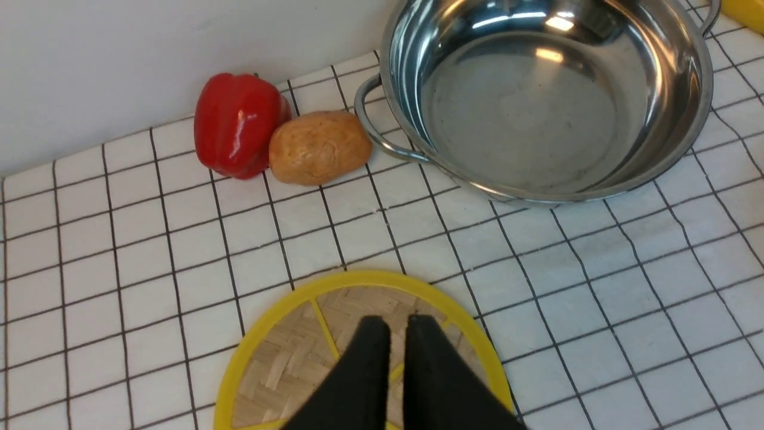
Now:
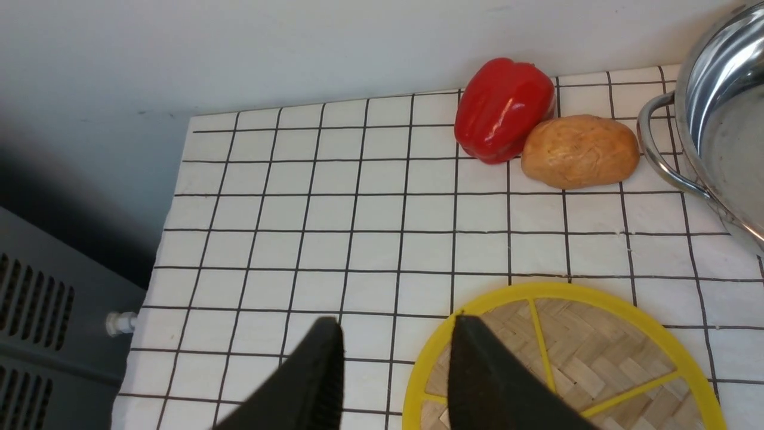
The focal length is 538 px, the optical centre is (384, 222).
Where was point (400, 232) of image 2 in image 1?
[171, 273]
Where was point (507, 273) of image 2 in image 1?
[289, 281]
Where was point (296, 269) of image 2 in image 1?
[65, 350]
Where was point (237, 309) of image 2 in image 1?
[6, 418]
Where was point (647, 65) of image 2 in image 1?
[364, 52]
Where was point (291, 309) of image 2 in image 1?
[70, 396]
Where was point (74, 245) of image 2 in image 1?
out of view
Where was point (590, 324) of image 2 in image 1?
[368, 304]
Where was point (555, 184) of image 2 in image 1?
[309, 182]
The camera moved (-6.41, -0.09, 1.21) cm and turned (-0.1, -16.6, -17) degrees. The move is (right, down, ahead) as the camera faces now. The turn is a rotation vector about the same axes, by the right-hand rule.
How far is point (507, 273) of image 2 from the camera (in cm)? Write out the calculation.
Match in image 1: (289, 281)
Lens distortion: small
Corrected for the turn = (289, 281) rotated by (0.1, 16.6, 17) degrees = (431, 272)
Parallax in x = 431 - 507 = -76 px
Pixels from centre = 431 - 384 = 47 px
Depth = (focal length · move right - pixels from centre · move ahead) / parallax = (538 · (-6.41) - 47 · 1.21) / (-76) = (-3448.58 - 56.87) / (-76) = -3505.45 / (-76) = 46.1 cm
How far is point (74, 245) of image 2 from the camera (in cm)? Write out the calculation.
Match in image 1: out of view, so can't triangulate
Depth by eye ≈ 94.6 cm
